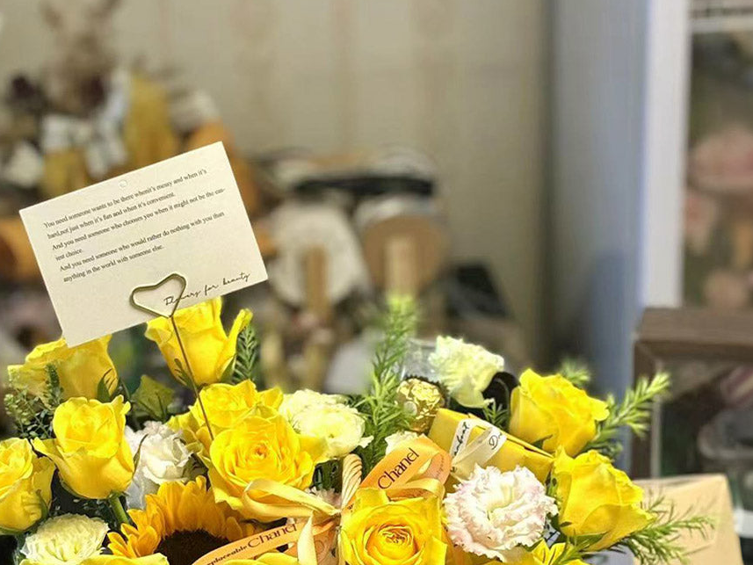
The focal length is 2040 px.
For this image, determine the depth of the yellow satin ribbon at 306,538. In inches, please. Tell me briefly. It's roughly 46 in from the lens.
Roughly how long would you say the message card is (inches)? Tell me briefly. Roughly 5 in.
